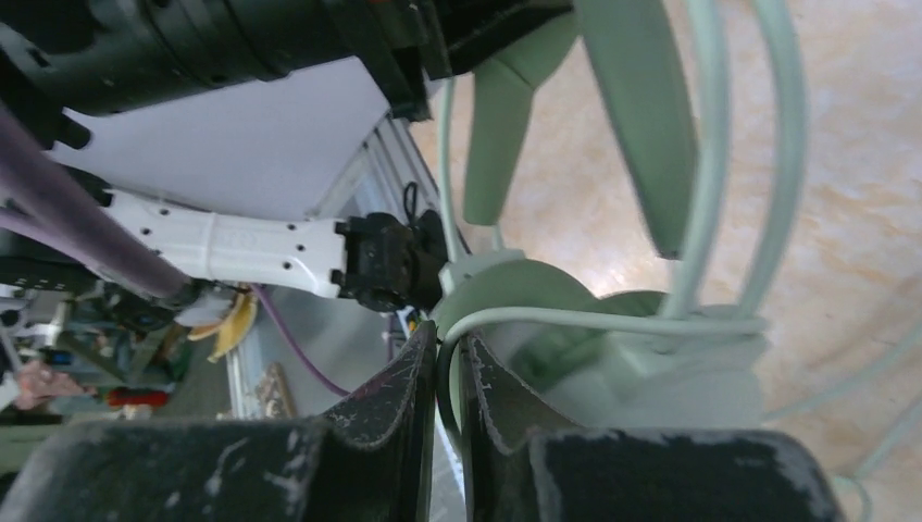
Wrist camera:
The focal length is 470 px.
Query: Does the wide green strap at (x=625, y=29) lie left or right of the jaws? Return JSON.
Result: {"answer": "right"}
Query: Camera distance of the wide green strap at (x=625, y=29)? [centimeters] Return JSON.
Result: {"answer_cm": 13.8}
